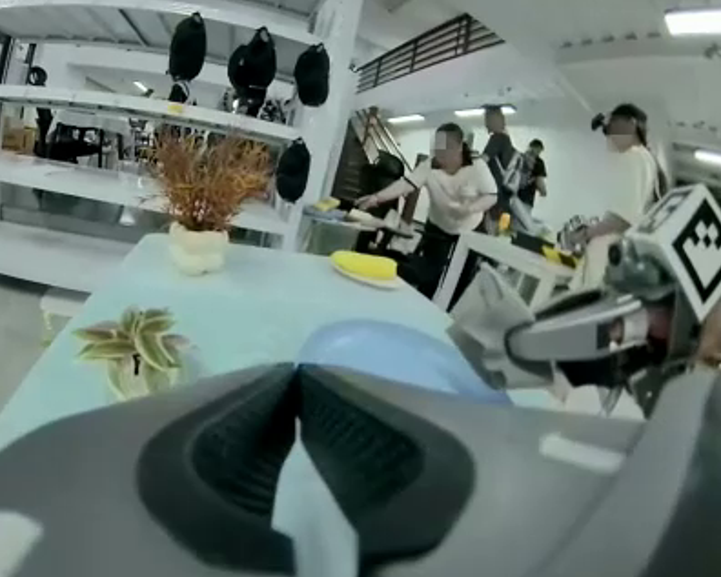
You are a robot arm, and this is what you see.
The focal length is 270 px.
Operator: Is the spot at pixel column 423, row 40 more remote from the camera than the spot at pixel column 306, row 48? Reply YES or NO.
Robot: YES.
Operator: Tell me which of the spot at pixel column 523, row 101 and the spot at pixel column 472, row 321 is more distant from the lens.
Robot: The spot at pixel column 523, row 101.
Operator: delta depth the spot at pixel column 301, row 139 vs the spot at pixel column 523, row 374?
Robot: 77.4 cm.
Operator: How far is the spot at pixel column 423, row 40 away from the spot at pixel column 523, row 374?
Robot: 599.5 cm.
Operator: distance from camera to the spot at pixel column 186, row 201?
Robot: 34.3 cm.
